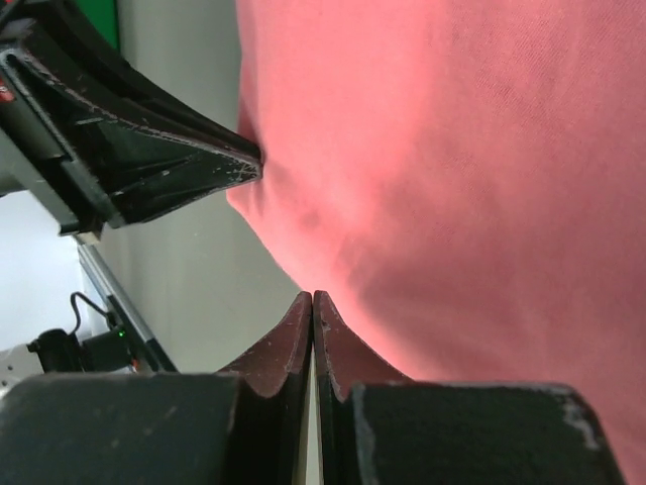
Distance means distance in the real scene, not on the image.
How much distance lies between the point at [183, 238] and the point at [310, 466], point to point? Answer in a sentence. The vector from the point at [183, 238] to the point at [310, 466] has a length of 12.3 inches.
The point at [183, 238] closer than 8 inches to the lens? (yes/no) no
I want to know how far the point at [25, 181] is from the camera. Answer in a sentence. In this image, the depth of the point at [25, 181] is roughly 7.1 inches.
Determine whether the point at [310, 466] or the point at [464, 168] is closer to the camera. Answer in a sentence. Between the point at [310, 466] and the point at [464, 168], the one that comes first in depth is the point at [310, 466].
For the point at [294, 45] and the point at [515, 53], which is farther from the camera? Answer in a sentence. As for the point at [294, 45] and the point at [515, 53], the farther away is the point at [294, 45].
